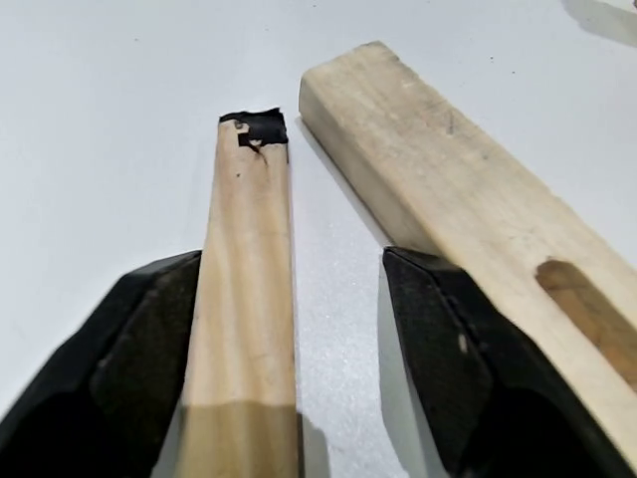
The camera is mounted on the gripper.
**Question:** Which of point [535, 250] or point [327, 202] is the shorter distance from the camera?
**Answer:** Point [535, 250].

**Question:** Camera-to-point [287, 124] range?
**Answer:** 5.2 in.

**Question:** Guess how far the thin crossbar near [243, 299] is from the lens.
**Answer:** 3.2 in.

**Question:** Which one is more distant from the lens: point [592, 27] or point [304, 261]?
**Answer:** Point [592, 27].

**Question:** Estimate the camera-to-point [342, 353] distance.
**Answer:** 3.6 in.

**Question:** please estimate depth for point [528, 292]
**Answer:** 3.2 in.

